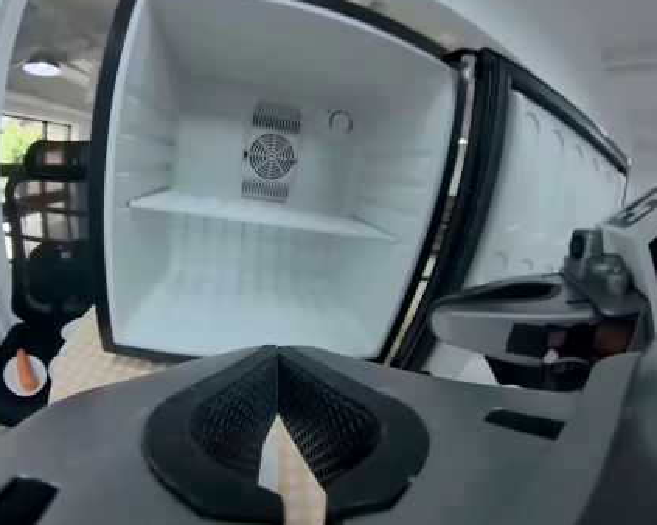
How much distance separates the camera from point (263, 263) in millimeters? A rough figure will do. -> approx. 462 millimetres
Which object lies further away from the lens, point (75, 376) or point (56, 274)? -> point (56, 274)
How far away does point (476, 224) sit from the point where this was shot in millimeters? A rough figure will do. -> approx. 260 millimetres
Depth comparison between point (267, 302) and point (128, 190): which is farther? -> point (267, 302)
